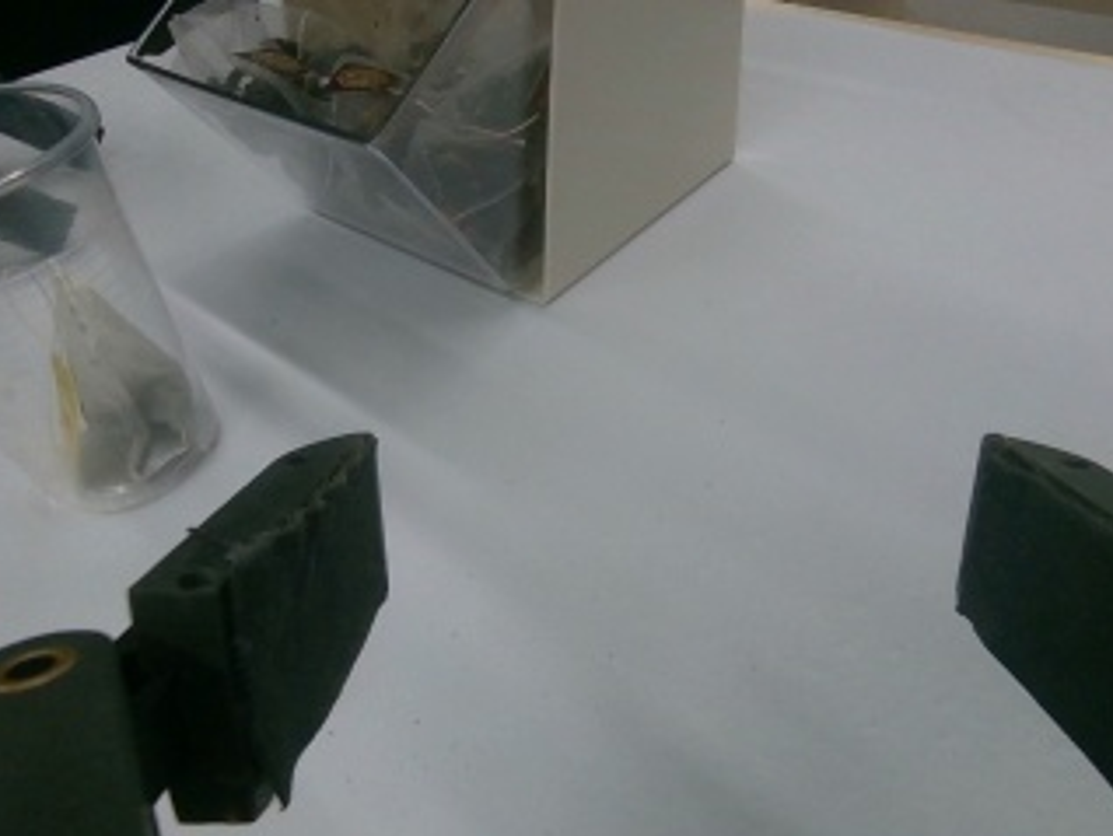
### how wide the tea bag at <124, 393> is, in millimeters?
Looks like 32 millimeters.

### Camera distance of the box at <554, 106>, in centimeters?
It's about 22.4 centimeters away.

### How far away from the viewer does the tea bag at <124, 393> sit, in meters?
Looks like 0.191 meters.

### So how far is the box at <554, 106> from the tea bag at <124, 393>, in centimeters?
Straight line: 14.1 centimeters.

